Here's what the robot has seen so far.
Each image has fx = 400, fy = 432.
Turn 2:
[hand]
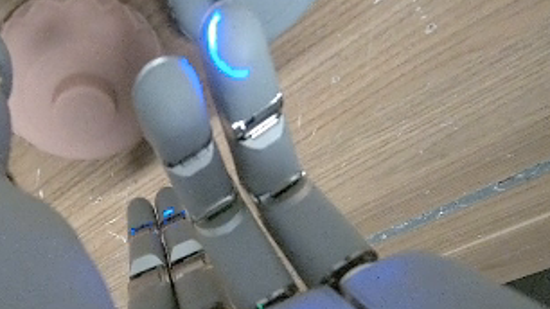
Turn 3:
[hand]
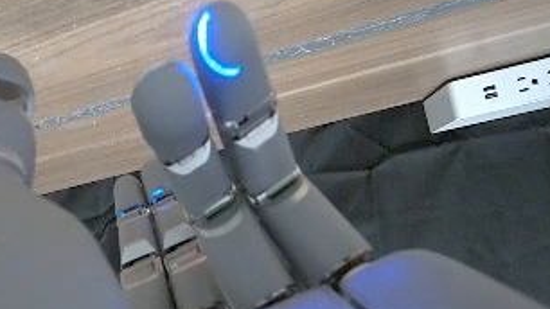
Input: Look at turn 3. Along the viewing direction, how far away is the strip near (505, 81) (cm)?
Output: 57.7 centimeters
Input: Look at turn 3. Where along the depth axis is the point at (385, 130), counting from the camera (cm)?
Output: 66.6 centimeters
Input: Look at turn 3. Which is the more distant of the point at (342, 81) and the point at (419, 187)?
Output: the point at (419, 187)
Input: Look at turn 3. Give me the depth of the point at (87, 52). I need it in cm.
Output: 25.7 centimeters
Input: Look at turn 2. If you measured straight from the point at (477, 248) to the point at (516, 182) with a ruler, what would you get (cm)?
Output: 11.1 centimeters
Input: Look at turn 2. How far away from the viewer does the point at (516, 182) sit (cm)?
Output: 37.9 centimeters
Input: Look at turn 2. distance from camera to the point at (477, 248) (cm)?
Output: 46.6 centimeters
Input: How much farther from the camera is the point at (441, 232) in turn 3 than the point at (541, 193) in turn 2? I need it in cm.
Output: 23.6 centimeters
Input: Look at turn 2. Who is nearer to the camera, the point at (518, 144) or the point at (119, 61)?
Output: the point at (119, 61)
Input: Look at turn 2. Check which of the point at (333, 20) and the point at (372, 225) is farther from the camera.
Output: the point at (372, 225)
